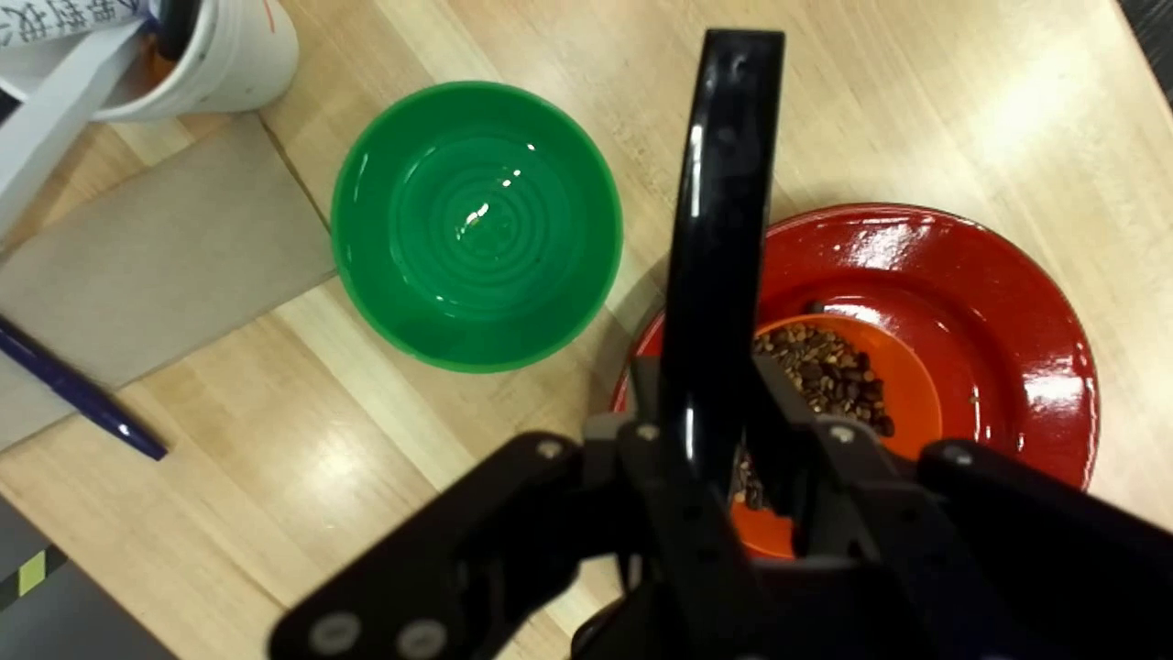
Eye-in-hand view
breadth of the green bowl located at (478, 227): 11.9 centimetres
